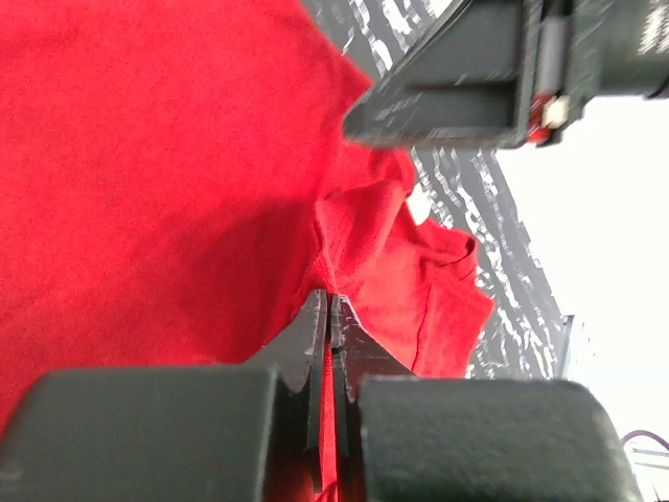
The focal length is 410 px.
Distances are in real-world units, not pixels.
Compute the norm of the vector from point (570,43) to point (600,123). Tell me briefly. -> Around 39.3cm.
What depth does the camera see point (324,359) at? Tell me briefly. -> 9.4cm or so.
Next: point (144,124) or point (600,123), which is closer to the camera? Answer in a sentence. -> It looks like point (144,124) is nearer.
I'm trying to figure out if point (622,188) or point (17,56) is closer to the camera. Which? Tell me briefly. -> Closer: point (17,56)
